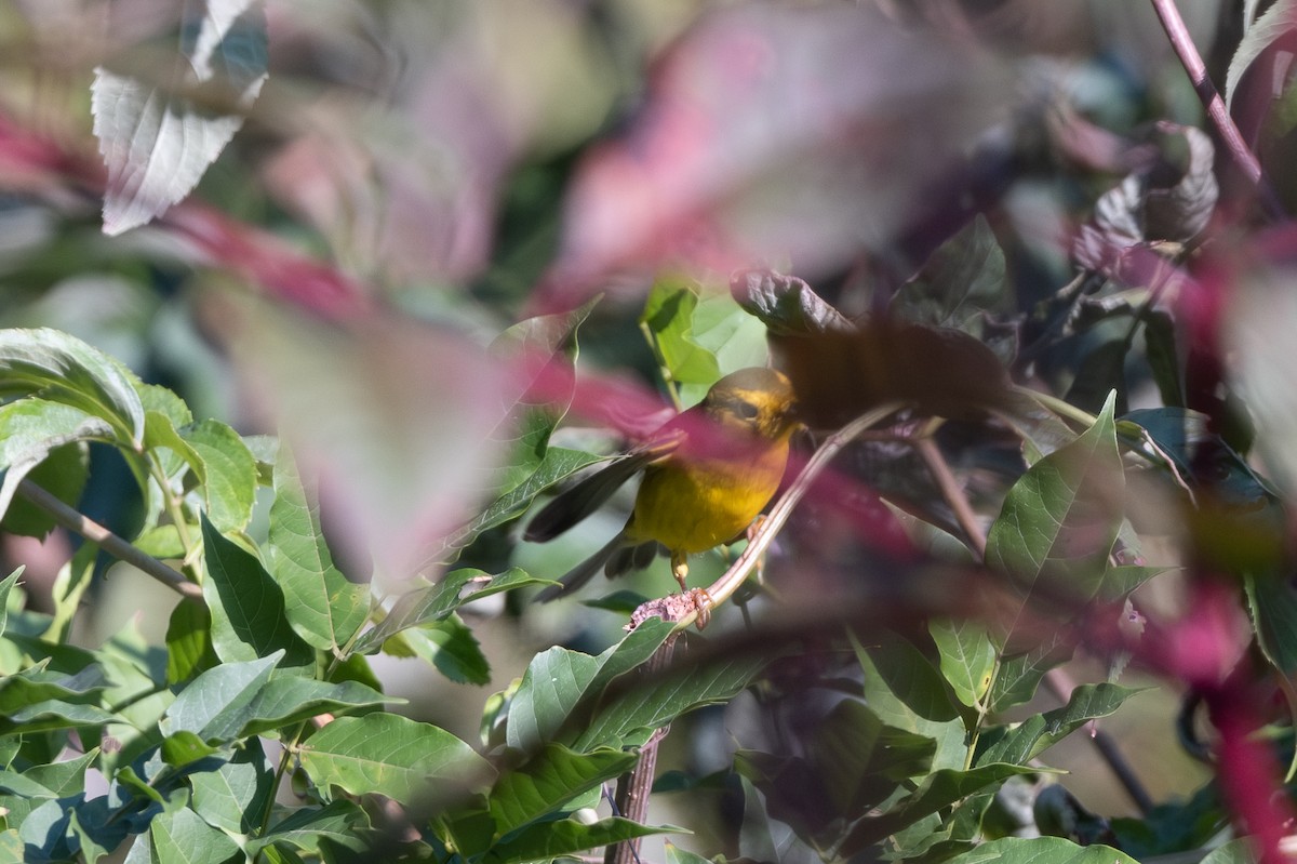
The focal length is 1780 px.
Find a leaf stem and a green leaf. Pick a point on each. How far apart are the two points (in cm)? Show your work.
Leaf stem: pixel (108, 540), depth ≈ 64.4 cm
Green leaf: pixel (258, 700), depth ≈ 54.5 cm
Gap in the image plane ≈ 8.7 cm
Depth gap = 64.4 − 54.5 = 9.9 cm
Total distance = √(gap in the image plane² + depth gap²) = √(8.7² + 9.9²) = 13.2 cm
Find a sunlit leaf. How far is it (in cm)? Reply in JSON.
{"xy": [1064, 515], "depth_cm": 51.7}
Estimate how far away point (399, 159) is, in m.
0.407
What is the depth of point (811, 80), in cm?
38.6
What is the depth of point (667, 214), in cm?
38.2
